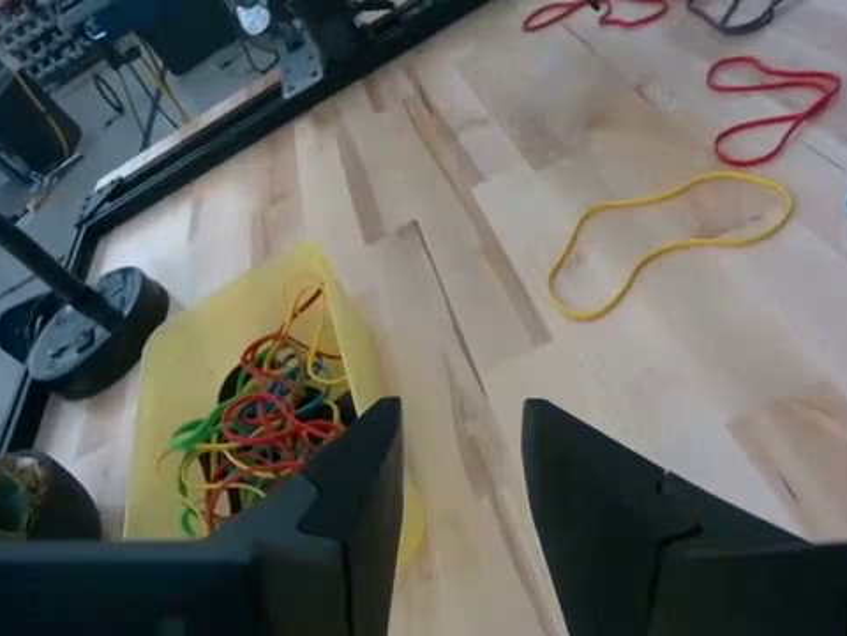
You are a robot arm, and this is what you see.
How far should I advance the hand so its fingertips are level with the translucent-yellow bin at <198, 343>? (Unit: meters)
0.243
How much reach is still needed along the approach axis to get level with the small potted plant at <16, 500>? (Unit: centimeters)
14.4
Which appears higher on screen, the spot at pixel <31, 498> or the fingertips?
the fingertips
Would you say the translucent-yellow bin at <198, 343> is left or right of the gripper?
left
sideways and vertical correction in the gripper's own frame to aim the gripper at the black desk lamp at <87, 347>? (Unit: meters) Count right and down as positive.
-0.274, 0.119
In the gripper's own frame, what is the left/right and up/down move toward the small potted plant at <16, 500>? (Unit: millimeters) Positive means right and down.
-214, 129
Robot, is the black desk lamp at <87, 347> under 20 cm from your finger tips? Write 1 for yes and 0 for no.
0
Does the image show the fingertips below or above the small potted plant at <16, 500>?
above
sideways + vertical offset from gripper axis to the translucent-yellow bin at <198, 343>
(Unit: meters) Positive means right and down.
-0.148, 0.082
